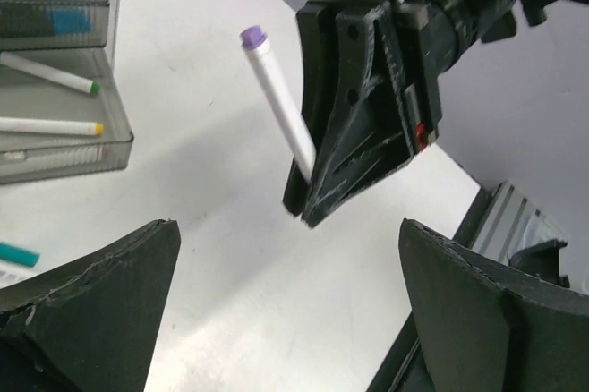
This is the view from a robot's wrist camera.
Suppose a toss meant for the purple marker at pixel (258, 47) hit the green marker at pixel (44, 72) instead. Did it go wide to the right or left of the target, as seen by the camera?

Left.

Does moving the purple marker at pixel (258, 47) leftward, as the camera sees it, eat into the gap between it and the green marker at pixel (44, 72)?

Yes.

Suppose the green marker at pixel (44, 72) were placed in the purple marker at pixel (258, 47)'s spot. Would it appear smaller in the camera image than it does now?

No.

